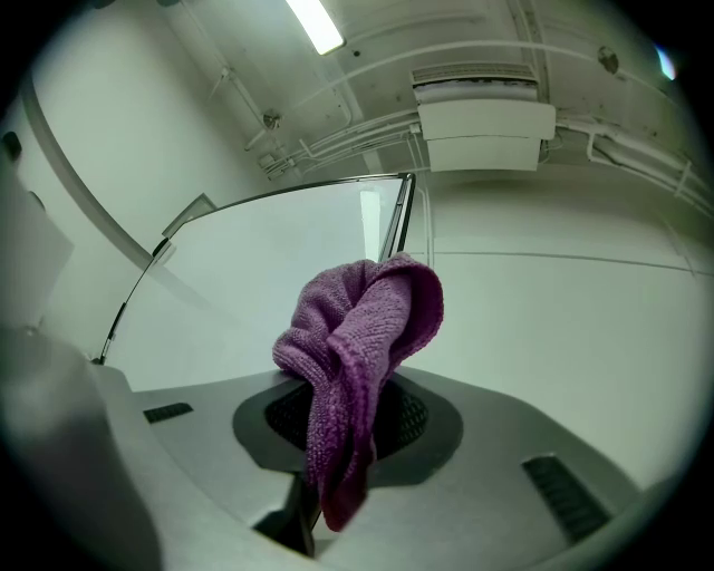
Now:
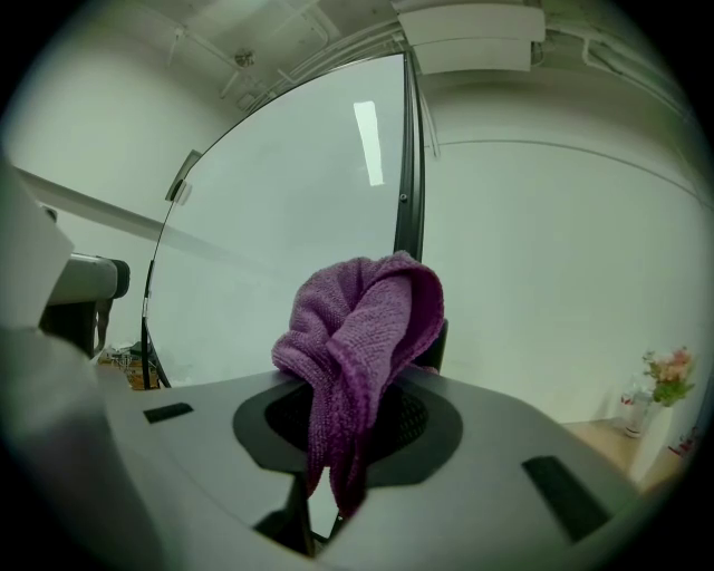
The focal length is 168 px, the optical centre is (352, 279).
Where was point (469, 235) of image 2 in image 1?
[449, 367]
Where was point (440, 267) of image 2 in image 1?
hidden
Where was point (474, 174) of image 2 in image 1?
[466, 293]
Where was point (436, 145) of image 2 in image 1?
[432, 253]
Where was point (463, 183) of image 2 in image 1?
[453, 303]
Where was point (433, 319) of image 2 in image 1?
on the gripper
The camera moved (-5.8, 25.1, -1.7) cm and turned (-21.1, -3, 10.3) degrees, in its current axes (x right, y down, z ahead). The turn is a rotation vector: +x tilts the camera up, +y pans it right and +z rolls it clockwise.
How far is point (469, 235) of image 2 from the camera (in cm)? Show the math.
Same point in image 1: (449, 367)
Lens distortion: too large to triangulate
Depth ≈ 67.4 cm
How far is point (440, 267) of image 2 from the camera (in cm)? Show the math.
Same point in image 1: hidden, so can't triangulate
Depth ≈ 72.3 cm
